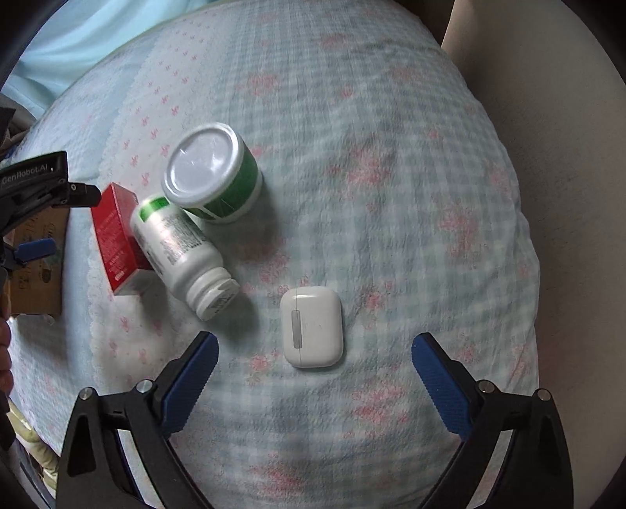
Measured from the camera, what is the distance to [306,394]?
0.17 meters

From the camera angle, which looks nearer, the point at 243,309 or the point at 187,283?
the point at 187,283

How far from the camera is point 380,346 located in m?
0.17

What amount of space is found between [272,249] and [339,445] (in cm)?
17.1

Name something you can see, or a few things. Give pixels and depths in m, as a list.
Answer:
- bottle [180,251]: 0.145 m
- white earbud case [312,327]: 0.160 m

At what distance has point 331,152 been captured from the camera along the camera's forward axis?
186 mm

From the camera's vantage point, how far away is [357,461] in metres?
0.15

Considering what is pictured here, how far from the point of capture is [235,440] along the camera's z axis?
0.534 ft

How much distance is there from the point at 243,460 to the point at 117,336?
0.18 m

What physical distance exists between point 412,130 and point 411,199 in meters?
0.08

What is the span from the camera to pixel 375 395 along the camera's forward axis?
165mm

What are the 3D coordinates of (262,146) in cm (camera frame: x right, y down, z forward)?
(-4.5, -10.9, 19.2)

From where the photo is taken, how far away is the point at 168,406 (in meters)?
0.06

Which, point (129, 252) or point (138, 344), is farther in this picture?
point (138, 344)

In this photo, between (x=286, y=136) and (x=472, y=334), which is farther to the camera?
(x=286, y=136)

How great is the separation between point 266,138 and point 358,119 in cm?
8.6

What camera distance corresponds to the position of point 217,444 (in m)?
0.16

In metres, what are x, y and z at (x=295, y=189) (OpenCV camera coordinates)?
(-0.014, -0.064, 0.186)
